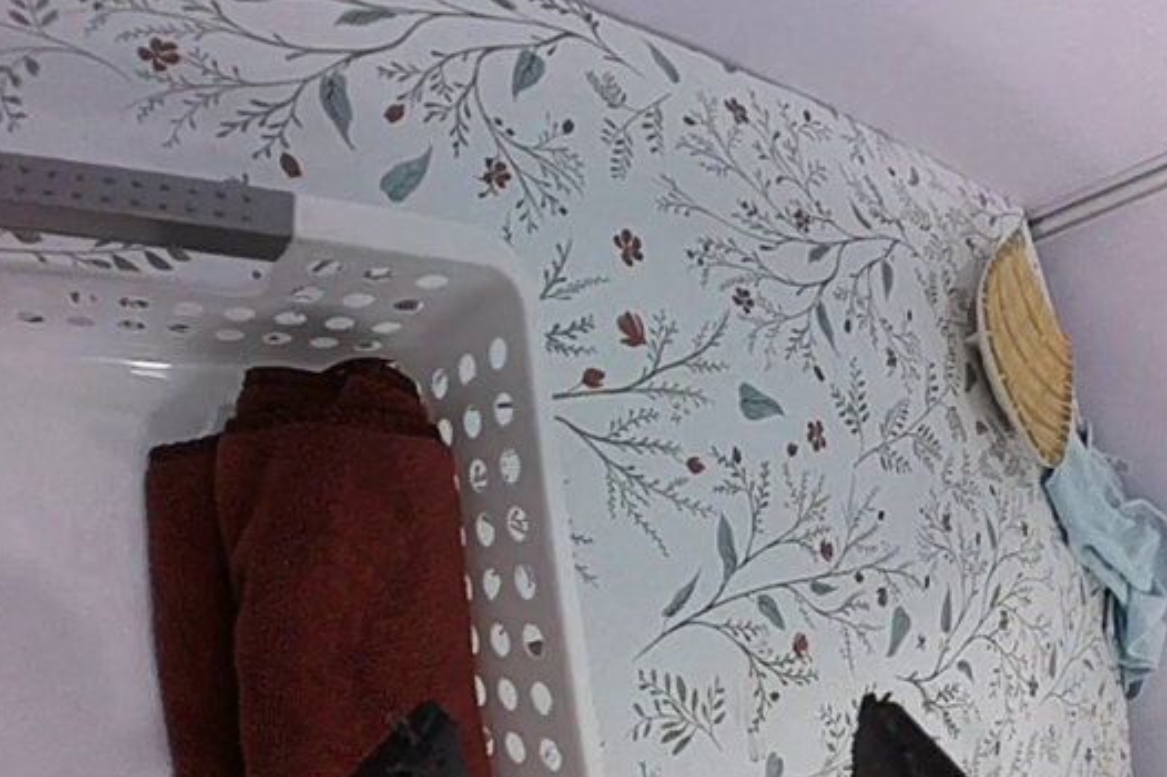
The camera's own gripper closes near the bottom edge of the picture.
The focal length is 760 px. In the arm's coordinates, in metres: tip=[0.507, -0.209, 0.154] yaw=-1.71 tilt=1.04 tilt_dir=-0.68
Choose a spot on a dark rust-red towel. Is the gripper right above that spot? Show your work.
Dark rust-red towel: pixel (336, 473)
Spot straight below the gripper: (326, 675)
Error right in the picture ≈ -0.021 m
Error up in the picture ≈ 0.049 m
Picture right, in the arm's axes = (cos(yaw), sin(yaw)) = (cos(-1.71), sin(-1.71)) = (-0.139, -0.990)
Picture up, in the arm's axes = (-sin(yaw), cos(yaw)) = (0.990, -0.139)
Move = error right × picture right + error up × picture up = -0.021 × (-0.139, -0.990) + 0.049 × (0.990, -0.139) = (0.051, 0.014) m
Goal = tip + move = (0.507, -0.209) + (0.051, 0.014) = (0.558, -0.195) m
Length of the move = √(0.051² + 0.014²) = 0.053 m
Lined up (within 0.02 m)? 0.053 ≥ 0.02, so no
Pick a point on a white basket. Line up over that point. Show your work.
White basket: pixel (89, 362)
Spot straight below the gripper: (326, 675)
Error right in the picture ≈ -0.086 m
Error up in the picture ≈ 0.079 m
Picture right, in the arm's axes = (cos(yaw), sin(yaw)) = (cos(-1.71), sin(-1.71)) = (-0.139, -0.990)
Picture up, in the arm's axes = (-sin(yaw), cos(yaw)) = (0.990, -0.139)
Move = error right × picture right + error up × picture up = -0.086 × (-0.139, -0.990) + 0.079 × (0.990, -0.139) = (0.090, 0.074) m
Goal = tip + move = (0.507, -0.209) + (0.090, 0.074) = (0.597, -0.135) m
Length of the move = √(0.090² + 0.074²) = 0.117 m
Lined up to begin with (within 0.02 m)? 0.117 ≥ 0.02, so no
